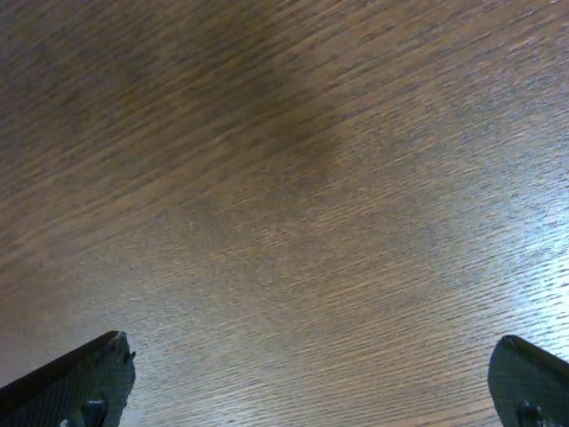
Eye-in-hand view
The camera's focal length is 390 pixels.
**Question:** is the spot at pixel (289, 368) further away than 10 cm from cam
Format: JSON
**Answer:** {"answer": true}

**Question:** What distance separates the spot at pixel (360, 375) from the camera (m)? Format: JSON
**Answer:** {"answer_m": 0.182}

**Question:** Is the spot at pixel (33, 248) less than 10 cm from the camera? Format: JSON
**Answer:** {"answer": false}

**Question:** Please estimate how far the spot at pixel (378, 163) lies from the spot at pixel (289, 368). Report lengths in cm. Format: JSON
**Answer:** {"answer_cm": 10.9}

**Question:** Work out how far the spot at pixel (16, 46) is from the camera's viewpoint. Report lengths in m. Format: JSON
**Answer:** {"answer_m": 0.163}

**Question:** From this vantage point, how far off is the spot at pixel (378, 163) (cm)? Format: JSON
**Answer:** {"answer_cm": 14.8}

